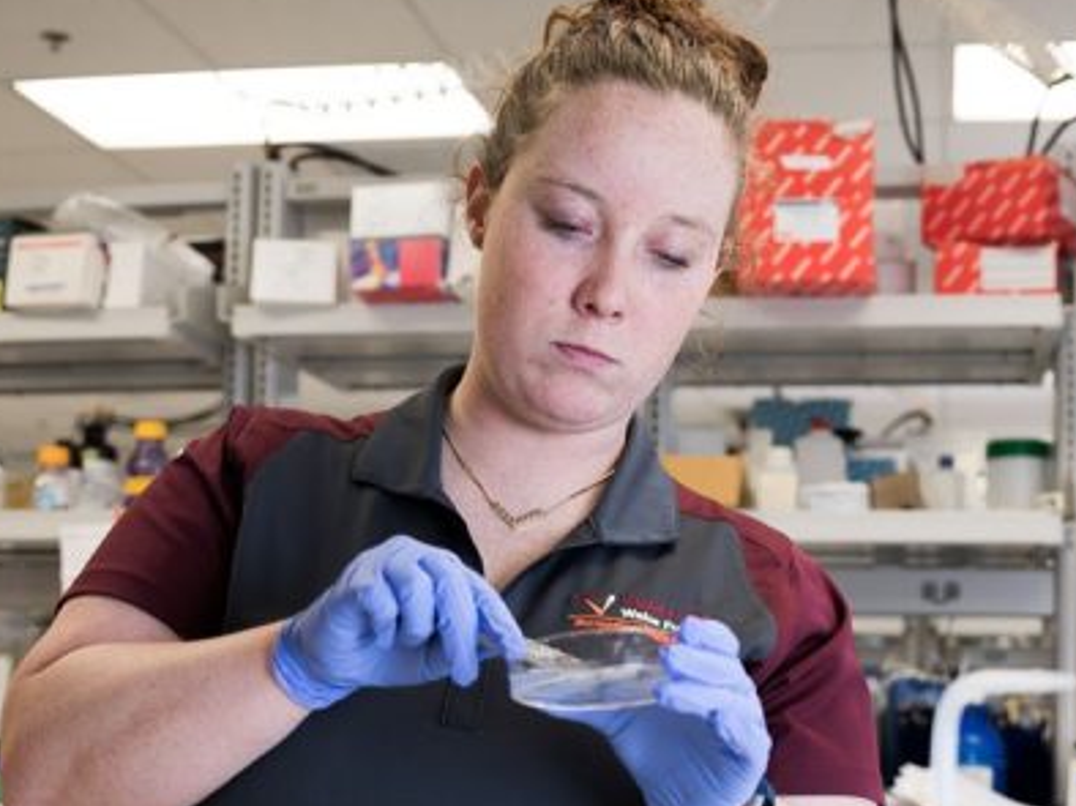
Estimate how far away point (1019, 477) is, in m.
3.238
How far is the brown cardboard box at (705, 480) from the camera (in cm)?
317.2
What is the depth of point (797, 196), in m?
3.096
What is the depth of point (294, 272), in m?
3.266
